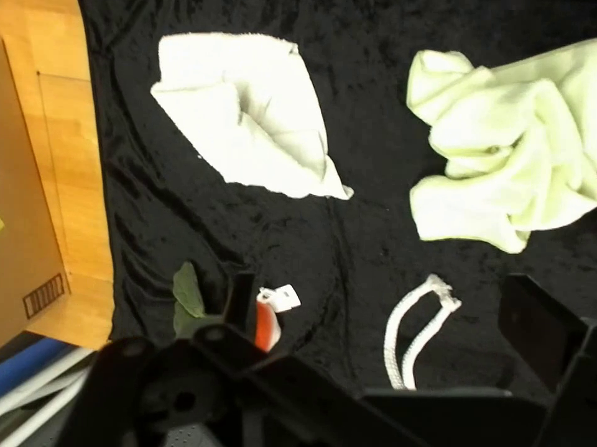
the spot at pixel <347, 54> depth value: 48 cm
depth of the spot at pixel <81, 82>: 59 cm
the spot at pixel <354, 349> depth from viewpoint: 62 cm
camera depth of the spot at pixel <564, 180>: 45 cm
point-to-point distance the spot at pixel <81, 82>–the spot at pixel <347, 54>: 35 cm
